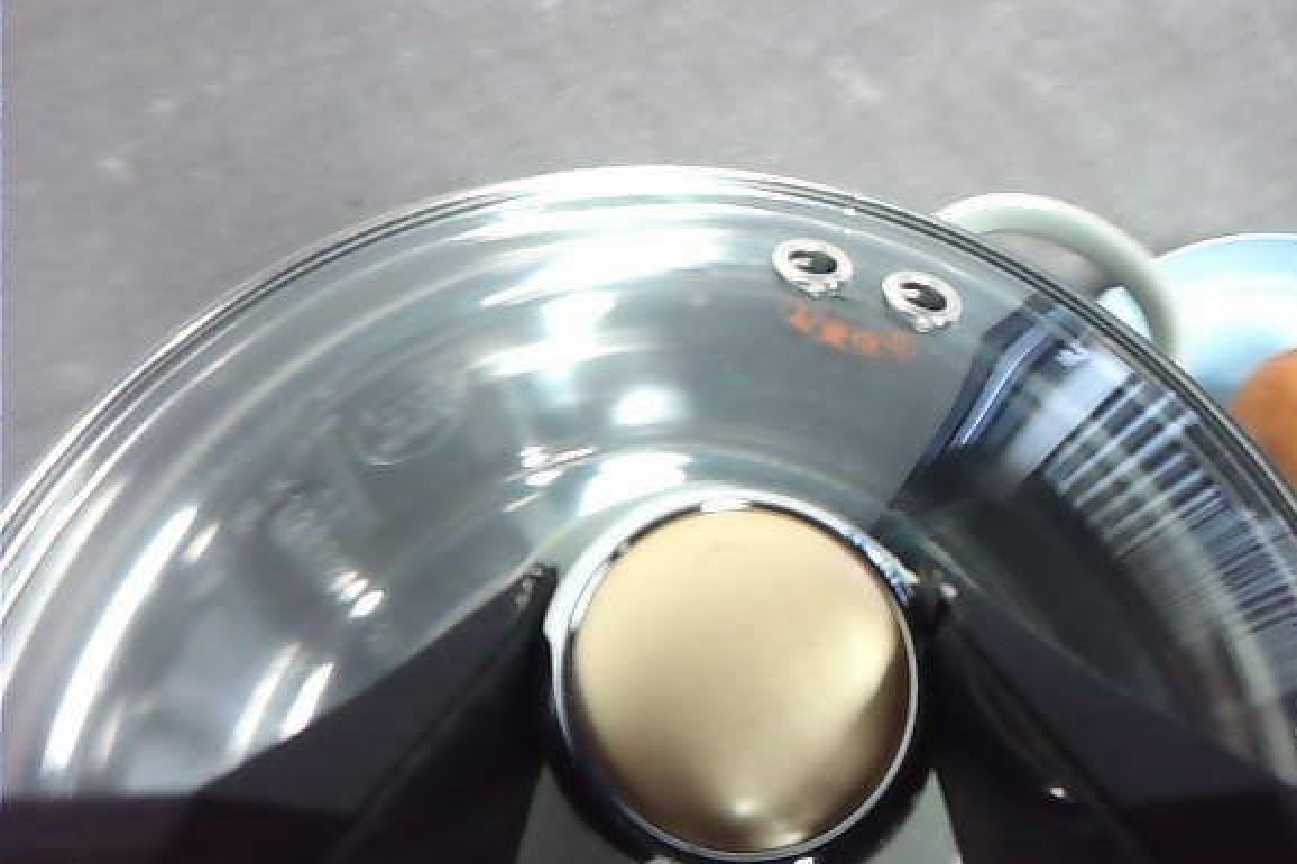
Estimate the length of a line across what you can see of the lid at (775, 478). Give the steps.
Physical size ≈ 22.7 cm
Opposite edges: (27, 485), (1270, 474)
Apparent size = √((1270 - 27)² + (485 - 474)²) = 1243 px
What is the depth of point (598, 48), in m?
0.43
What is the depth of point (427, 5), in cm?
43.5
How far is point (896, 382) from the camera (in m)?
0.21
